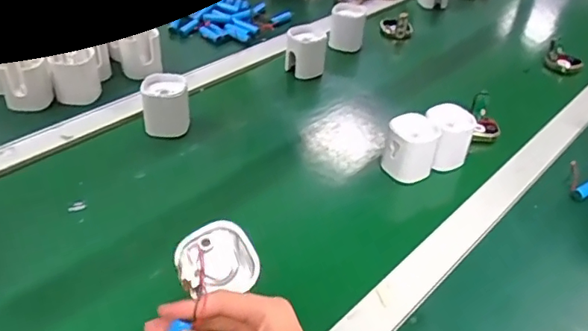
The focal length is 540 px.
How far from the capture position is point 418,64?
97.6 cm

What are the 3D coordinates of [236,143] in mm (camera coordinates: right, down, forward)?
(-75, -29, 709)

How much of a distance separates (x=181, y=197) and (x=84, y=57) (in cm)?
26.6

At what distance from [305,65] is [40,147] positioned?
1.338 ft

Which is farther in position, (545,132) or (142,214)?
(545,132)

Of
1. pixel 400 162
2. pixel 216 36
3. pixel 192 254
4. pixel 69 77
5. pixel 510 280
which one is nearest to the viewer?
pixel 192 254

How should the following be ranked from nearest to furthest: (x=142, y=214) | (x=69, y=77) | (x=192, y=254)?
1. (x=192, y=254)
2. (x=142, y=214)
3. (x=69, y=77)

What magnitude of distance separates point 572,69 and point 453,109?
410mm

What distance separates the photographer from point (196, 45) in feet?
3.064

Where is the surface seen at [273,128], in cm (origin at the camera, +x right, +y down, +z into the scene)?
(-2.8, -5.1, 74.6)

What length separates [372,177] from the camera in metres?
0.683

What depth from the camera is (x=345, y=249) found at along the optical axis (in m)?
0.671

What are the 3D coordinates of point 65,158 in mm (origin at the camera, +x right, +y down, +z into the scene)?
(-270, -8, 638)

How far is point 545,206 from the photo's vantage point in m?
0.642

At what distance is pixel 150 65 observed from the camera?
811 millimetres

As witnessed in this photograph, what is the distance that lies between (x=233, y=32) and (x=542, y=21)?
1.657 meters

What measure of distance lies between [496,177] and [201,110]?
41.2cm

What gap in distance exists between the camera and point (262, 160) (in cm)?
69.0

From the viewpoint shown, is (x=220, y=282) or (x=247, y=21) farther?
(x=247, y=21)

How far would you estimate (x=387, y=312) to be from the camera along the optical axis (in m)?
0.504

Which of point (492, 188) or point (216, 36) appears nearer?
point (492, 188)

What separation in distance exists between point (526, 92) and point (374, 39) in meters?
0.288

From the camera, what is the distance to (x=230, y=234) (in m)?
0.409
